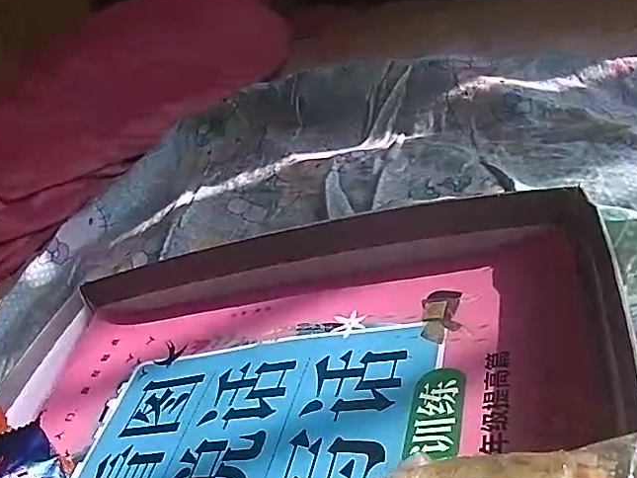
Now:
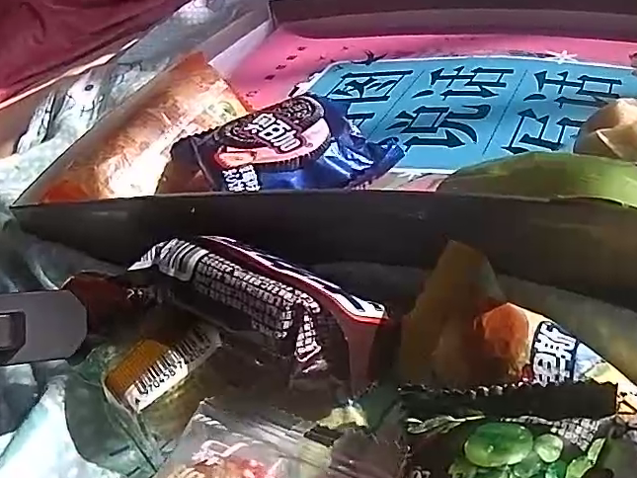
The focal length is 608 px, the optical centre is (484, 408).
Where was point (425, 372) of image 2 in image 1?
out of view
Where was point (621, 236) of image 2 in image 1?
out of view
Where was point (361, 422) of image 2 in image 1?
out of view
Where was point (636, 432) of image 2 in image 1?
out of view
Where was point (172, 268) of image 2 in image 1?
out of view
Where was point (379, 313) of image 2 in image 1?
out of view
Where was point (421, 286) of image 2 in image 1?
out of view
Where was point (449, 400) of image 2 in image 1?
out of view
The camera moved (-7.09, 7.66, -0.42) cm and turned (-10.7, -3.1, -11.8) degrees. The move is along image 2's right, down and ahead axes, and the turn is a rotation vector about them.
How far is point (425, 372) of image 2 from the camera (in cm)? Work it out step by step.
Match in image 1: out of view, so can't triangulate
Depth by eye ≈ 14.8 cm
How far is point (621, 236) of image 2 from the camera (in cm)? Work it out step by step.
Match in image 1: out of view, so can't triangulate
Depth by eye ≈ 13.7 cm
